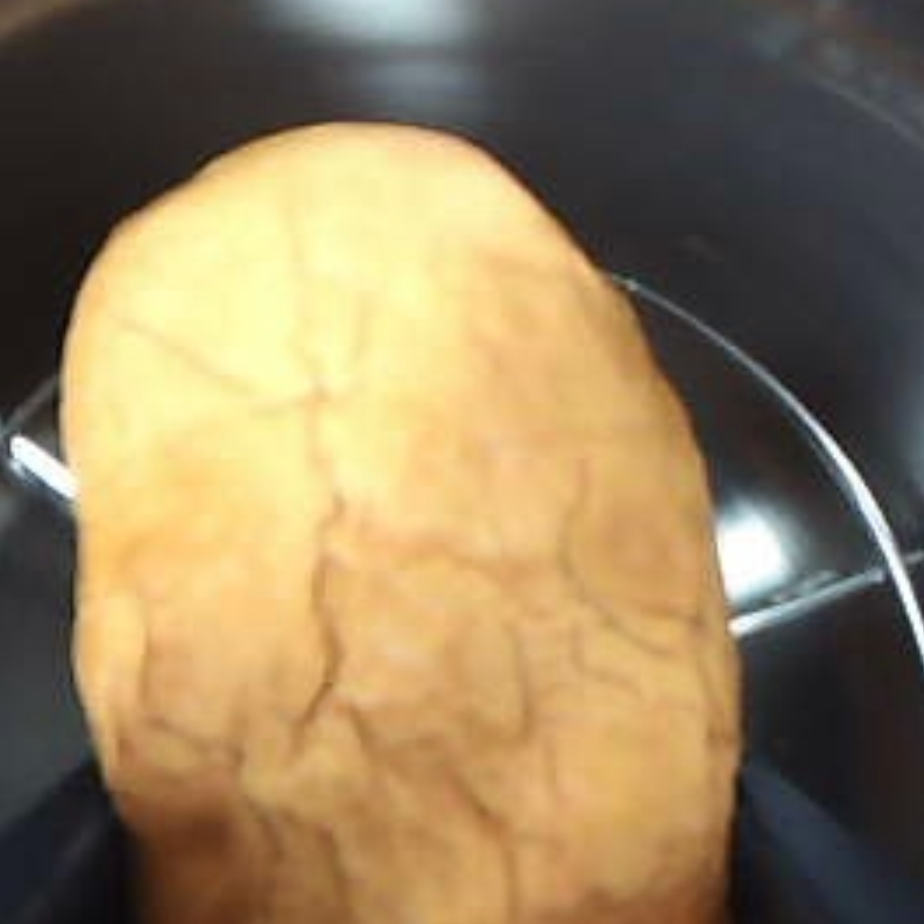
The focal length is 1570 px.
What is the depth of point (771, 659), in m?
0.173
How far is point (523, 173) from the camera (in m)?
0.150
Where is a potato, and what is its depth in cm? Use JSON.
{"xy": [411, 673], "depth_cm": 10.5}
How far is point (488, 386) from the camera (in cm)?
11.5
